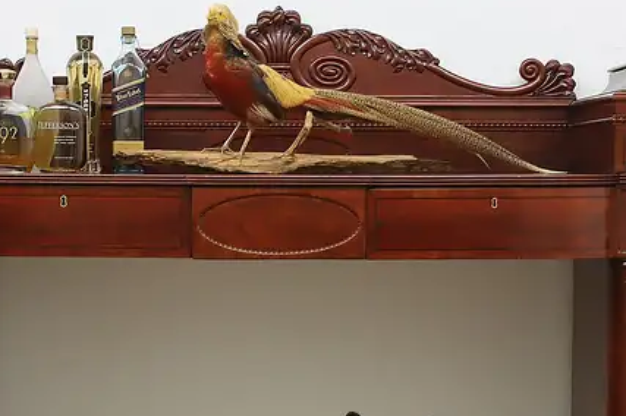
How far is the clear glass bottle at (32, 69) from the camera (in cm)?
323.2
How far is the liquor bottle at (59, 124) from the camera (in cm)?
310.5
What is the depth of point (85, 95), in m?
3.184
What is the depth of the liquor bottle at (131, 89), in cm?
317.8
